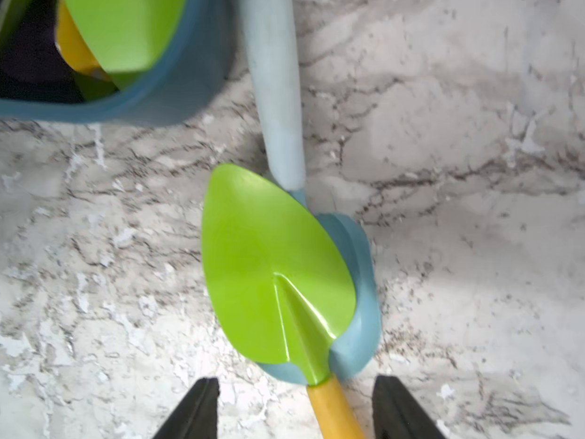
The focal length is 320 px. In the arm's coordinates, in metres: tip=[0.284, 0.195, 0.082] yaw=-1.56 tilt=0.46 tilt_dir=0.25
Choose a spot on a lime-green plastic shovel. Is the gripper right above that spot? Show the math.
Lime-green plastic shovel: pixel (281, 287)
Where the gripper would land: (304, 323)
Error right in the image: about -0.013 m
Error up in the image: about 0.017 m
Image right, in the arm's axes = (cos(yaw), sin(yaw)) = (cos(-1.56), sin(-1.56)) = (0.011, -1.000)
Image up, in the arm's axes = (-sin(yaw), cos(yaw)) = (1.000, 0.011)
Move = error right * image right + error up * image up = -0.013 * (0.011, -1.000) + 0.017 * (1.000, 0.011) = (0.017, 0.013) m
Goal = tip + move = (0.284, 0.195) + (0.017, 0.013) = (0.301, 0.208) m
Distance to move = sqrt(0.017^2 + 0.013^2) = 0.021 m
Lined up (within 0.02 m)? 0.021 >= 0.02, so no
